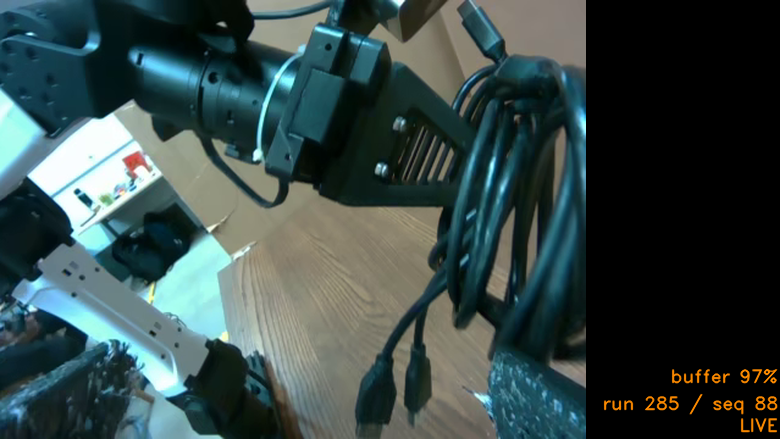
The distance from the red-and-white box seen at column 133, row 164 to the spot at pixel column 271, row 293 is 3.307 m.
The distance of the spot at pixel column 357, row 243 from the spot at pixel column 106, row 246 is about 3.413 m.
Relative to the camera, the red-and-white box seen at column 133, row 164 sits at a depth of 3.734 m.
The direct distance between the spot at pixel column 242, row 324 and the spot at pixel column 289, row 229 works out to 0.296 m.
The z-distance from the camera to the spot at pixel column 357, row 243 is 0.782 m.
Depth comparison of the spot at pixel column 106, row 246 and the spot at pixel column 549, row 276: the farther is the spot at pixel column 106, row 246.
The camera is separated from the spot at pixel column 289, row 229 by 1.006 m.
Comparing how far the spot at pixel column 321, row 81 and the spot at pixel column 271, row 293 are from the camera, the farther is the spot at pixel column 271, row 293.
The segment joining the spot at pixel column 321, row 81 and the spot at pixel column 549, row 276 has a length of 0.105 m.
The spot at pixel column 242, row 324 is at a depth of 0.792 m.
